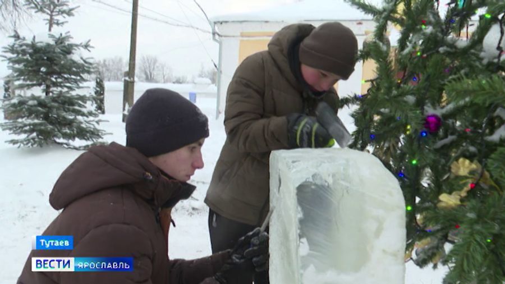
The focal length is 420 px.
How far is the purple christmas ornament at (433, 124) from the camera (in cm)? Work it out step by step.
Opposite edges: (432, 113), (432, 133)
Actual span ≈ 5.7 cm
Span in the image = 133 − 113 = 20 px
Distance = focal length × actual span / span in the image = 420 × 5.7 / 20 = 119.7 cm
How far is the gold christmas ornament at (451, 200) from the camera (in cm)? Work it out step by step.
Opposite edges: (436, 204), (460, 201)
Actual span ≈ 6.1 cm
Span in the image = √((460 − 436)² + (204 − 201)²) = 24 px
Distance = focal length × actual span / span in the image = 420 × 6.1 / 24 = 106.8 cm
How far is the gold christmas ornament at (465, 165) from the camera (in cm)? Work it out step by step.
Opposite edges: (450, 166), (480, 166)
Actual span ≈ 7.9 cm
Span in the image = 480 − 450 = 30 px
Distance = focal length × actual span / span in the image = 420 × 7.9 / 30 = 110.6 cm
